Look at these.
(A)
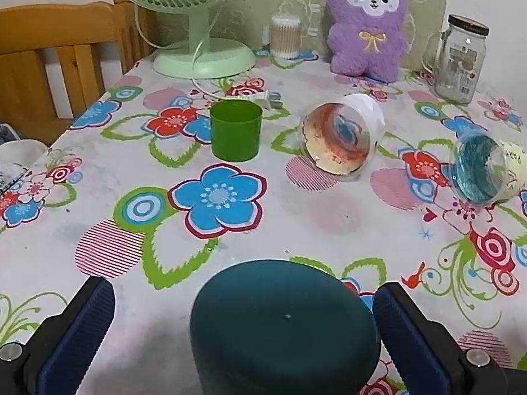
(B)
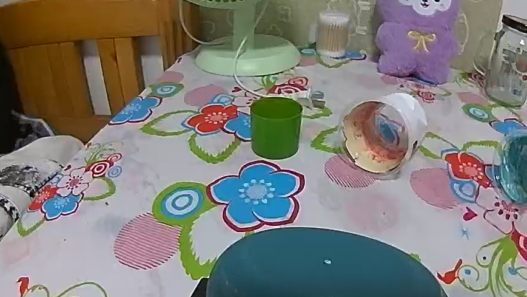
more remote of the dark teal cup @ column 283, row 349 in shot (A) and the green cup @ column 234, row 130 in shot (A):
green cup
